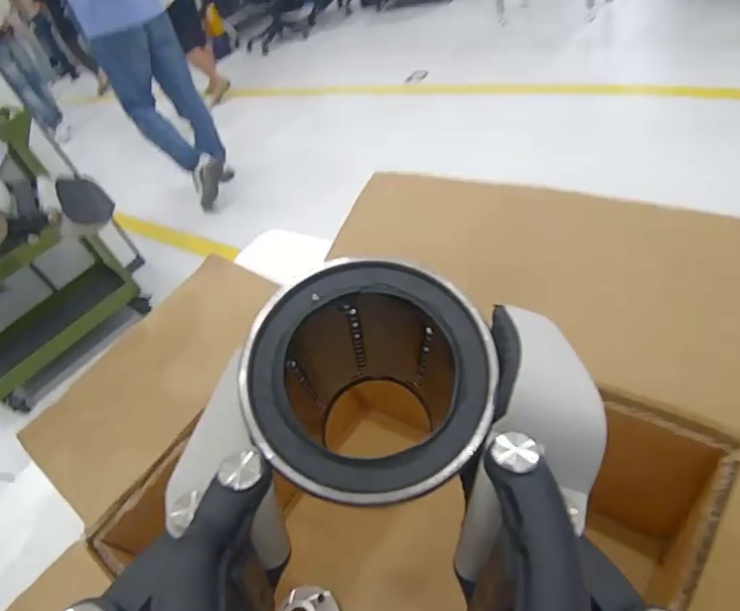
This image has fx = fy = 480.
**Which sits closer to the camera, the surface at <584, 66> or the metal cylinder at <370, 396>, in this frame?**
It's the metal cylinder at <370, 396>.

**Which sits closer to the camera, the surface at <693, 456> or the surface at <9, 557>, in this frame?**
It's the surface at <693, 456>.

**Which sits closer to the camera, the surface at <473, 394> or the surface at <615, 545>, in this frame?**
It's the surface at <473, 394>.

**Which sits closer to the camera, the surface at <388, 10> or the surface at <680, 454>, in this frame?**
It's the surface at <680, 454>.

